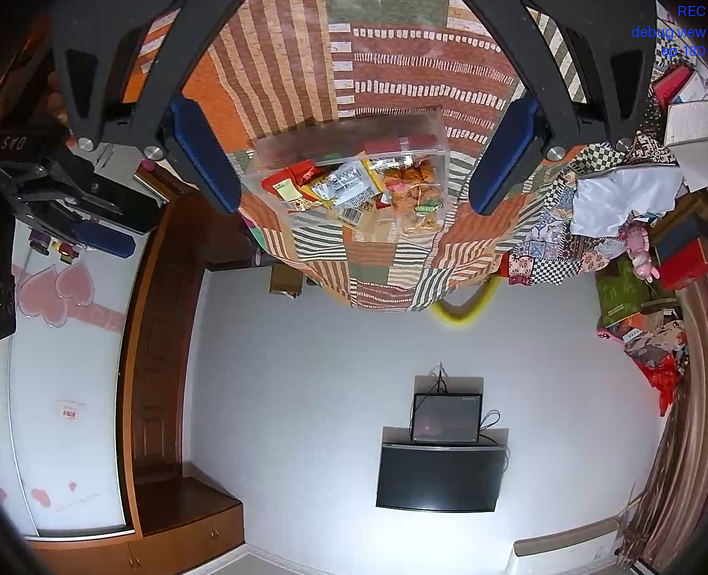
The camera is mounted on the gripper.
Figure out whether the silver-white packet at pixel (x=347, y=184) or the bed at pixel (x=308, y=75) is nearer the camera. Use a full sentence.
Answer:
Weighing the bed at pixel (x=308, y=75) against the silver-white packet at pixel (x=347, y=184) for camera distance, the nearer is the bed.
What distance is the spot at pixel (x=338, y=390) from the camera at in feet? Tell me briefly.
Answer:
The spot at pixel (x=338, y=390) sits 5.6 ft from the camera.
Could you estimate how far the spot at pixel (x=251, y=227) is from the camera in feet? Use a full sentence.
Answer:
The spot at pixel (x=251, y=227) appears at a camera distance of 2.3 ft.
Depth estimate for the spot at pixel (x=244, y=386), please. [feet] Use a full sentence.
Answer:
The estimated depth of the spot at pixel (x=244, y=386) from the camera is 6.3 ft.
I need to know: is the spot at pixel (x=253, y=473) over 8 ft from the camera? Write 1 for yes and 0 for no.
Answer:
0
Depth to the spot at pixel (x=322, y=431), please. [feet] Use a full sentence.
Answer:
From the lens, the spot at pixel (x=322, y=431) is about 5.4 ft away.
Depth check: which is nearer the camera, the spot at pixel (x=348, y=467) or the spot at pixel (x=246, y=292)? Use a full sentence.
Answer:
In this photo, of the spot at pixel (x=348, y=467) and the spot at pixel (x=246, y=292), the one closer to the camera is the spot at pixel (x=348, y=467).
